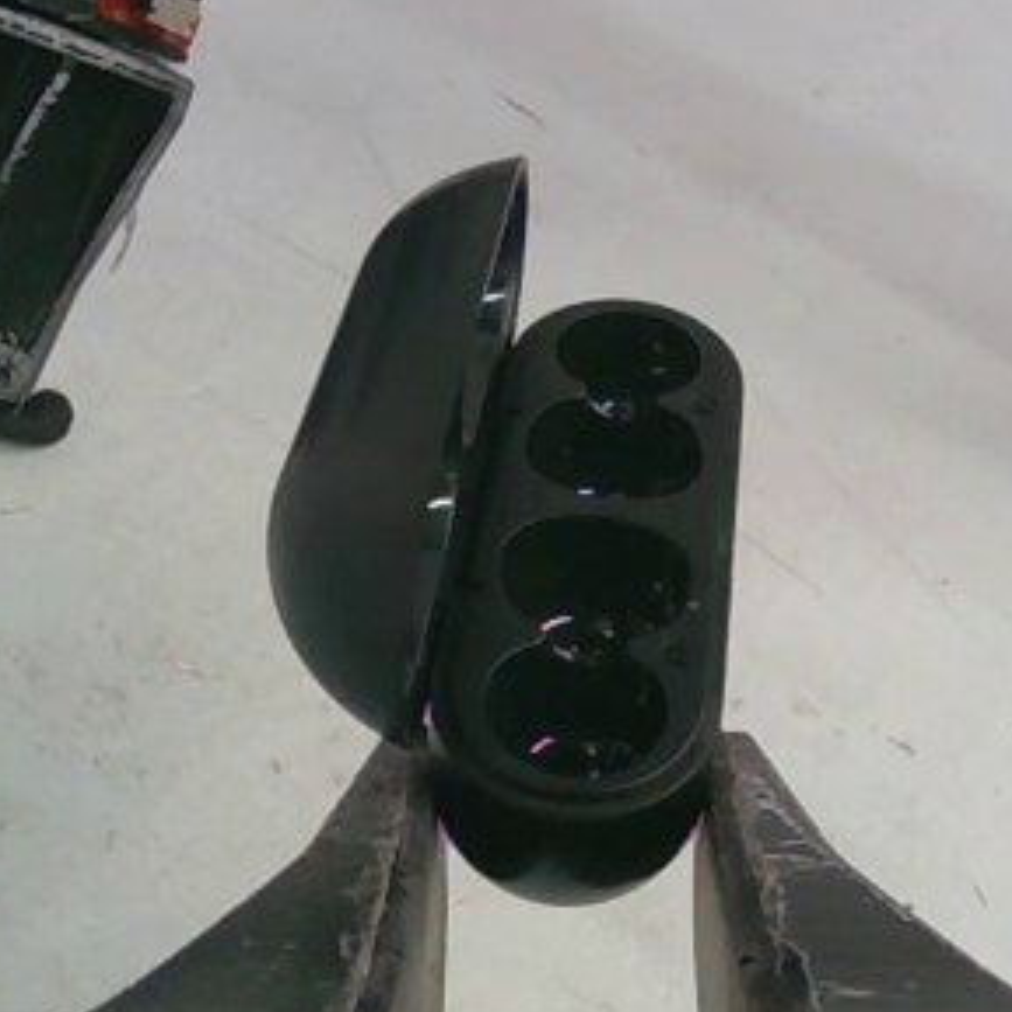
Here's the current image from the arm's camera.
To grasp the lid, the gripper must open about 0.5 inches.
